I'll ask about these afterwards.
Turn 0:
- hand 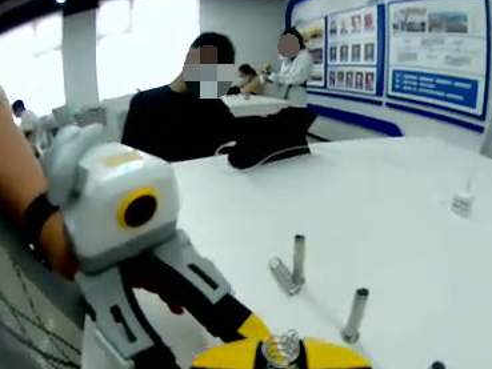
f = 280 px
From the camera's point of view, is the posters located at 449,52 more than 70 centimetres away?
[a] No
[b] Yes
[b]

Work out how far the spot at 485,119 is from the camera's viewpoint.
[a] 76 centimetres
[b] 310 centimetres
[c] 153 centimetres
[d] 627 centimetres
[c]

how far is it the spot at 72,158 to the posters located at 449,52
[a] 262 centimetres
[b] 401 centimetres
[a]

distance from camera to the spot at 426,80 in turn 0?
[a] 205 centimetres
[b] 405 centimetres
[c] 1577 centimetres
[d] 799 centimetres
[a]

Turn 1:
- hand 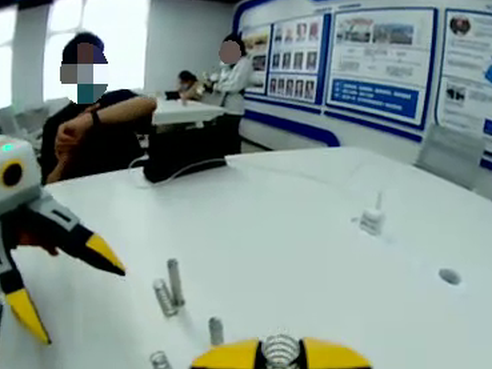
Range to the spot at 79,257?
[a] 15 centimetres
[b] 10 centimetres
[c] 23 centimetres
[c]

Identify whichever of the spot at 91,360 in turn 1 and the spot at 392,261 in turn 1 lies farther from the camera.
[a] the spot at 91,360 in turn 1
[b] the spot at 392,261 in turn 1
[b]

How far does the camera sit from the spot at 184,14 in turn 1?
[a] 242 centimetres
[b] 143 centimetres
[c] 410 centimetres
[c]

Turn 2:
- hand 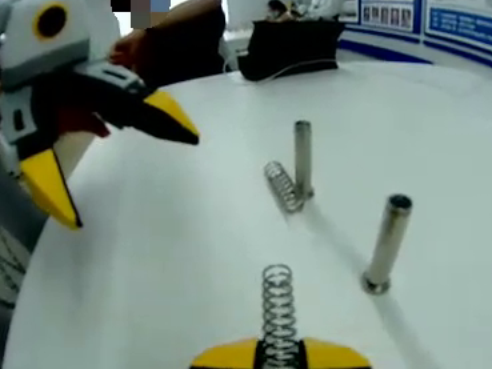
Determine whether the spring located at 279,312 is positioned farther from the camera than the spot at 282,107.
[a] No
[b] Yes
[a]

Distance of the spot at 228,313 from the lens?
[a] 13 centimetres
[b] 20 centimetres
[a]

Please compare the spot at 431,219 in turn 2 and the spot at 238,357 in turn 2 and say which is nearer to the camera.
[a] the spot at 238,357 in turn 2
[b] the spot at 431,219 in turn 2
[a]

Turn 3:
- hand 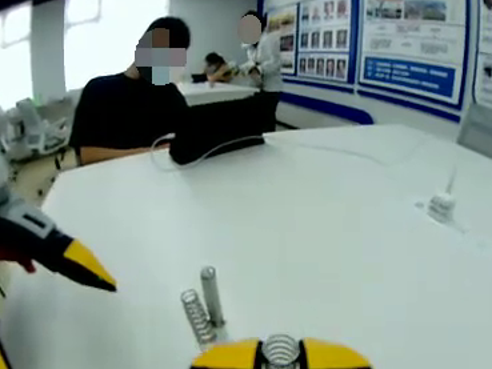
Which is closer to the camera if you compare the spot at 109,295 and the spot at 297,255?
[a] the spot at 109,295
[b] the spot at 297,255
[a]

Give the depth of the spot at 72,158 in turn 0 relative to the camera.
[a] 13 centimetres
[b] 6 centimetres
[a]

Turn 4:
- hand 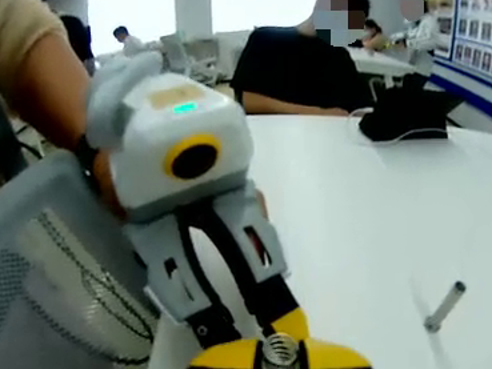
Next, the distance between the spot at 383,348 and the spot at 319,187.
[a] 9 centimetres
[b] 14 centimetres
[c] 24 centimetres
[c]

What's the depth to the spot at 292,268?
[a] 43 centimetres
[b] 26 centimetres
[b]

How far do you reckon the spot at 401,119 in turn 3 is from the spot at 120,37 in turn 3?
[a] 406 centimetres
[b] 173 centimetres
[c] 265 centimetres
[a]

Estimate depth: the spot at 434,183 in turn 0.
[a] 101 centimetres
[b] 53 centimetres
[b]

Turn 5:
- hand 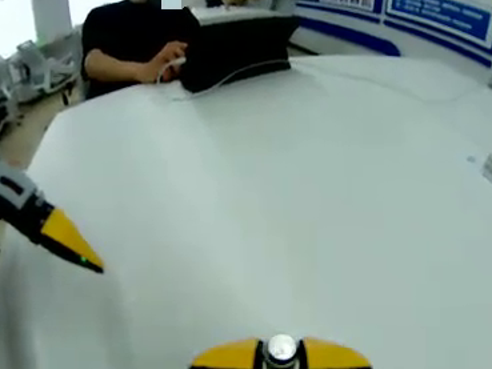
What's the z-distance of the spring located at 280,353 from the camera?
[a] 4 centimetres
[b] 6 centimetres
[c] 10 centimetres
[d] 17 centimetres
[c]

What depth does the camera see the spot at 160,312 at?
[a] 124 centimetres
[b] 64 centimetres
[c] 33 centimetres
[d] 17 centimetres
[d]

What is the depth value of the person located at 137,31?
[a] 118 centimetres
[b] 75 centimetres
[b]

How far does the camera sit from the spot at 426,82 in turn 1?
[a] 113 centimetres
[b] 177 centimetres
[b]

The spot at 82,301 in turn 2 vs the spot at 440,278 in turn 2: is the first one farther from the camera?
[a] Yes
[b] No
[a]

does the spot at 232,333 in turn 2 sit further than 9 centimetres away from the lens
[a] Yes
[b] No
[a]

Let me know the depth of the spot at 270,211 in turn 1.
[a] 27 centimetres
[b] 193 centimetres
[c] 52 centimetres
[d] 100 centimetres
[c]

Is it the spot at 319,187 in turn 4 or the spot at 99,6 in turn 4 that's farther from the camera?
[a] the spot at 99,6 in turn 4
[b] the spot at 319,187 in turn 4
[a]

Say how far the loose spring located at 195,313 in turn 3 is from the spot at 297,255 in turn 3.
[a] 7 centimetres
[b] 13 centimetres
[b]

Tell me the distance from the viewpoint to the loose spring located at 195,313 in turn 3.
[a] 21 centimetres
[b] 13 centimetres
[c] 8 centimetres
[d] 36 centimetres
[a]

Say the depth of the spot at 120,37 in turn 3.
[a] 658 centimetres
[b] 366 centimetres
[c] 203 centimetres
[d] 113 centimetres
[b]

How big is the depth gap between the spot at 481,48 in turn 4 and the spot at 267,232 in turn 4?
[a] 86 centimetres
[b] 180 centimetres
[b]

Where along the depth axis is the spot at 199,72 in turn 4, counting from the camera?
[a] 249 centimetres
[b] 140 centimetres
[a]

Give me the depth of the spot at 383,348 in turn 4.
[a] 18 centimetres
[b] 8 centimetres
[a]

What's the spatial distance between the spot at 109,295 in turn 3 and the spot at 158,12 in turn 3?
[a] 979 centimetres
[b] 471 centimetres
[b]

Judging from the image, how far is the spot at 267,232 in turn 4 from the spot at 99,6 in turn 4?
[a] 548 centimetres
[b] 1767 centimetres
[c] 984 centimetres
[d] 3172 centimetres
[a]

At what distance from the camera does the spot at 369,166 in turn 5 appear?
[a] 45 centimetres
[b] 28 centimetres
[b]

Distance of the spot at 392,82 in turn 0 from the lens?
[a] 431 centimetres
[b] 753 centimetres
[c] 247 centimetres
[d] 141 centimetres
[c]

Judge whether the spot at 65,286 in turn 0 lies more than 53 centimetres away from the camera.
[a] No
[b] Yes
[a]

